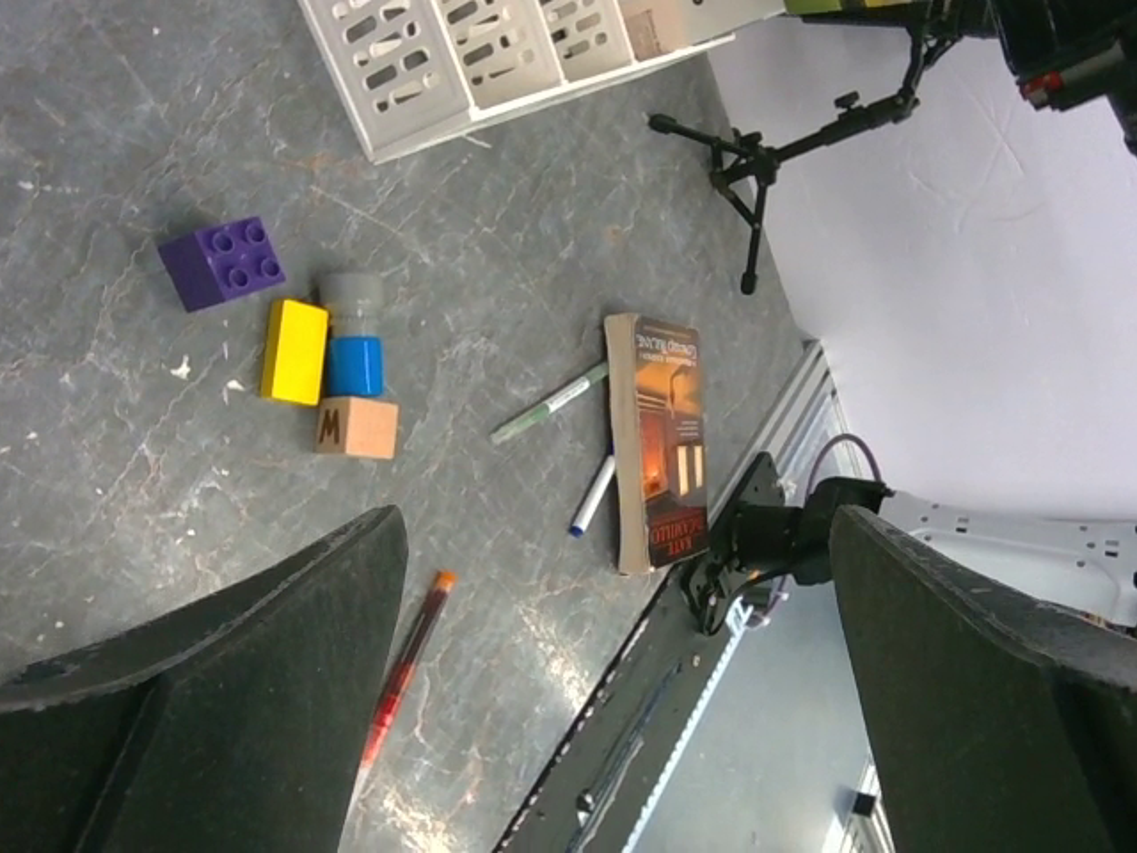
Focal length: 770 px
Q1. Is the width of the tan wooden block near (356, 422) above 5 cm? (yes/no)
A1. no

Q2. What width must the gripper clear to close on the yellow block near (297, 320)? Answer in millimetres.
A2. 27

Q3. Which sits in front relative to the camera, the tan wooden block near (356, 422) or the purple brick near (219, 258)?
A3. purple brick

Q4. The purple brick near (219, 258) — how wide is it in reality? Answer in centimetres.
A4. 3.1

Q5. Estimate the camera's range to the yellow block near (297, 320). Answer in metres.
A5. 0.385

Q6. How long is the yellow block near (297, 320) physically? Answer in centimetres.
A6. 5.0

